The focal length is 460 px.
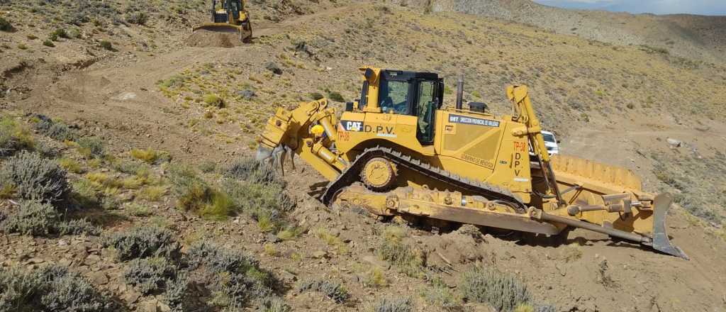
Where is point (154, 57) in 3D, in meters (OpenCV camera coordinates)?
(-10.66, -5.03, 23.53)

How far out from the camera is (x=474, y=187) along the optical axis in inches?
360

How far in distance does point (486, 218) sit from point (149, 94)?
13.8 metres

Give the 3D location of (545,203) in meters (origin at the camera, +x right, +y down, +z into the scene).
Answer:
(3.95, 1.02, 9.93)

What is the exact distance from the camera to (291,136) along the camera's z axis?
10148mm

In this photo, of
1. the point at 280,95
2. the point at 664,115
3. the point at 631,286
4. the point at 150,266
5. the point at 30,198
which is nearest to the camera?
the point at 150,266

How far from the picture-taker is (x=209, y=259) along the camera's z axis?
5.66m

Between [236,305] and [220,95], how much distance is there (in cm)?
1411

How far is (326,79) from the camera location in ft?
83.7

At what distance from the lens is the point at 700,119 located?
134 ft

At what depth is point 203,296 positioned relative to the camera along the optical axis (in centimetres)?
511

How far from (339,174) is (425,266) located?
328 centimetres

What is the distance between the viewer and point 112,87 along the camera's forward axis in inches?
712

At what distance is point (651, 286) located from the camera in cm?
798

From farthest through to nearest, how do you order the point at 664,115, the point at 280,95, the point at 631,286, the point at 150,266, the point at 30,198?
the point at 664,115, the point at 280,95, the point at 631,286, the point at 30,198, the point at 150,266

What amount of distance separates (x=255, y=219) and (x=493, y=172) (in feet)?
15.9

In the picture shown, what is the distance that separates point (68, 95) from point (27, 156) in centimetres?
1176

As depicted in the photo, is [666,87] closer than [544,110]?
No

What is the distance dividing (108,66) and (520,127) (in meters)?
19.9

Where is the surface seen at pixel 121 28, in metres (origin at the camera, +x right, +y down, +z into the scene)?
(-14.11, -7.44, 26.84)

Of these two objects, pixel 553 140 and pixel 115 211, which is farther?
pixel 553 140

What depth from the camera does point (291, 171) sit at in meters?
12.1

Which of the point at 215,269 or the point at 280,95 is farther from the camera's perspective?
the point at 280,95
